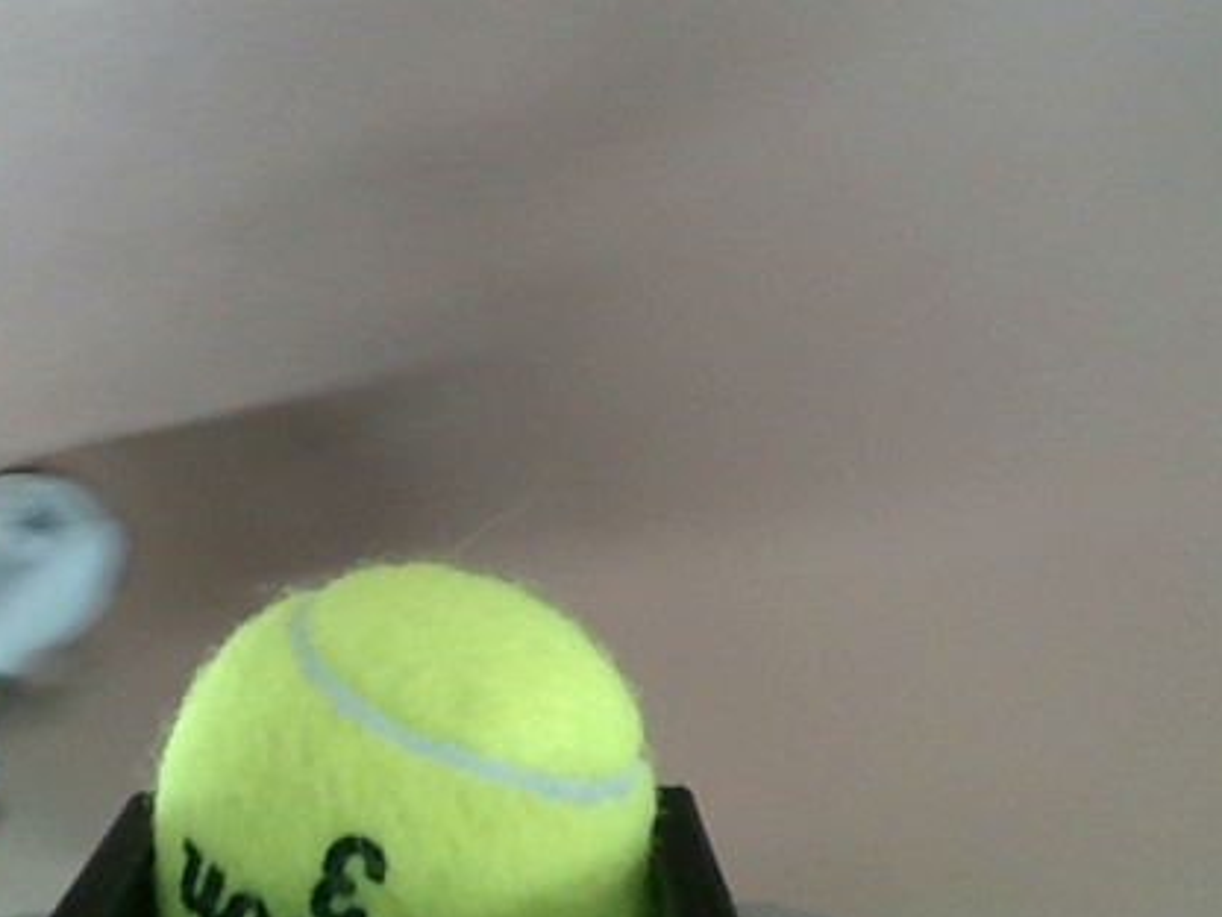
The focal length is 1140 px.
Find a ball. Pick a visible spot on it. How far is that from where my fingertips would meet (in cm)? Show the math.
Where the fingertips would meet: pixel (410, 833), depth ≈ 16.4 cm
Ball: pixel (403, 809), depth ≈ 11.5 cm
Ahead = object depth - fingertip depth = 11.5 - 16.4 = -4.9 cm
Right of the fingertips ≈ 0.3 cm
Down from the fingertips ≈ -2.0 cm
Distance = sqrt(ahead^2 + right^2 + down^2) = sqrt((-4.9)^2 + 0.3^2 + (-2.0)^2) = 5.3 cm
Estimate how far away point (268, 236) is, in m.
0.397
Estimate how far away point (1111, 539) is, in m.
0.390
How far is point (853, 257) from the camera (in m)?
0.358
